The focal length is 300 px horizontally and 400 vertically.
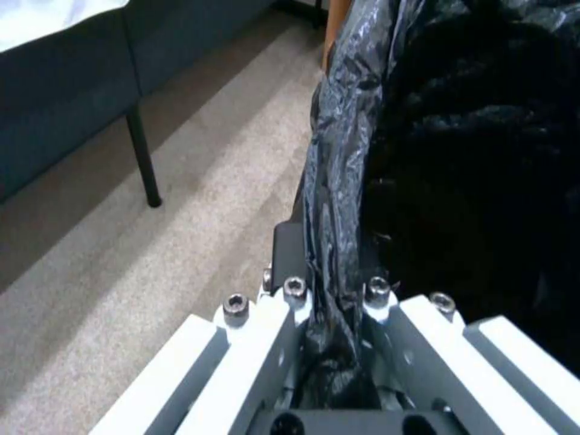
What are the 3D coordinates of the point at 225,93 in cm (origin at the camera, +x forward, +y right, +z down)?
(91.9, -20.1, -28.9)

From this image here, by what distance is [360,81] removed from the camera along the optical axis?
107 millimetres

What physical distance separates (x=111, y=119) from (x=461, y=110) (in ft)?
1.586

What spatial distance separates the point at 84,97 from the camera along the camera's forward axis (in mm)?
409

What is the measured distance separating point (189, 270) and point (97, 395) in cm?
20.0

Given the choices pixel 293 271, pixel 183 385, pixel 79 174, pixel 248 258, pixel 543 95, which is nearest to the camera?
pixel 183 385

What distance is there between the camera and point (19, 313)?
0.483 m

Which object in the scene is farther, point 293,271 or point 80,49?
point 80,49

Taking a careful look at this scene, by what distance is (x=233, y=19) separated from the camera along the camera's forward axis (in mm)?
689

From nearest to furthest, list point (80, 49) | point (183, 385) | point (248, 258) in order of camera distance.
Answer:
point (183, 385) → point (80, 49) → point (248, 258)

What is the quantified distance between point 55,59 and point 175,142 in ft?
1.337

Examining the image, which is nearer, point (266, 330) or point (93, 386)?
point (266, 330)

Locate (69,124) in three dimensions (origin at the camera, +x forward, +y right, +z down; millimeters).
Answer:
(401, -302, -95)

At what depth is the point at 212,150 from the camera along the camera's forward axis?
761 millimetres

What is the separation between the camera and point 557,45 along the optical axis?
156mm

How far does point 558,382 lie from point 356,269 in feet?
0.156

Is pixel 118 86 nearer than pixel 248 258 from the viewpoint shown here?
Yes

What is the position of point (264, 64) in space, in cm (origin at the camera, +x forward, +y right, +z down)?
(104.9, -8.9, -40.7)

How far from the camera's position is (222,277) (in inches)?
21.95

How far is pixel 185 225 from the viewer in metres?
0.618

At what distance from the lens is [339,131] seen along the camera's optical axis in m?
0.103

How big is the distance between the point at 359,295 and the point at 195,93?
92.3cm

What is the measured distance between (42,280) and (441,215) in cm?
63.5
